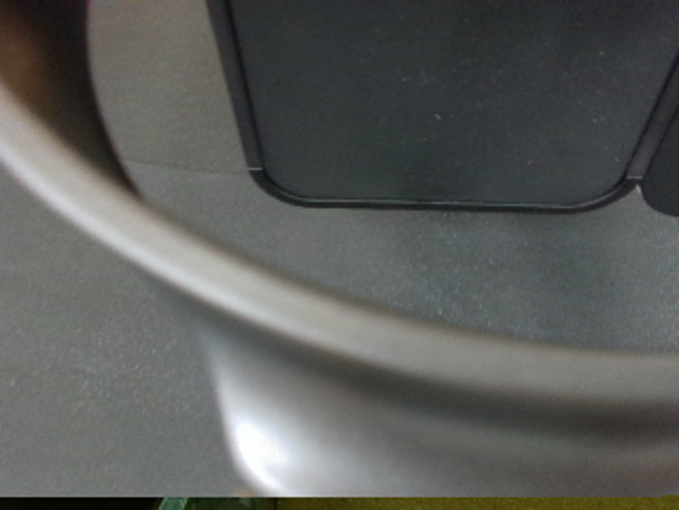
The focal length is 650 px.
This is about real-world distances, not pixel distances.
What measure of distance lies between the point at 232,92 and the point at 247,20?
2.4cm

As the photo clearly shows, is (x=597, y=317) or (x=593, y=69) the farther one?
(x=597, y=317)

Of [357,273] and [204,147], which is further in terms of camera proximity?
[204,147]

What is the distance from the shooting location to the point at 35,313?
30.9cm

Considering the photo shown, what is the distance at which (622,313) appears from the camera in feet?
0.99

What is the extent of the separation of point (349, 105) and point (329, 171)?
2.8 cm

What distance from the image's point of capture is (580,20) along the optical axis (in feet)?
0.50

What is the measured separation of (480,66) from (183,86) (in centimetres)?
28.8

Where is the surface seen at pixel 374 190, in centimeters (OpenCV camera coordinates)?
(0.8, -2.0, 20.8)

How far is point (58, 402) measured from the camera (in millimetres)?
283

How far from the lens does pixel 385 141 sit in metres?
0.19

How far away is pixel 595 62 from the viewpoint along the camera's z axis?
16.2cm

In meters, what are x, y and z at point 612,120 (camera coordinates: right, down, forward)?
(0.071, -0.036, 0.177)

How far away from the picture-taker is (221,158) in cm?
37.7

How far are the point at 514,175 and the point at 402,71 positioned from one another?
0.05 meters

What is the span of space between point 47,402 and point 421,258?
179 mm

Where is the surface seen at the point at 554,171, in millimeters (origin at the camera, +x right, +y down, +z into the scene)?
(61, -25, 195)

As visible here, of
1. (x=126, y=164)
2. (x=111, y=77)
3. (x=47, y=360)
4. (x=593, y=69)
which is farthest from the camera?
(x=111, y=77)

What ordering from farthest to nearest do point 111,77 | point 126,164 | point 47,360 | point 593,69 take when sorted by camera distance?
1. point 111,77
2. point 126,164
3. point 47,360
4. point 593,69

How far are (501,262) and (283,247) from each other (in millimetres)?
110

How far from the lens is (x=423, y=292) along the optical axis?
0.989ft

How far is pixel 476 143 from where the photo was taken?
188 mm

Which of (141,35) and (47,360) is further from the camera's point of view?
(141,35)
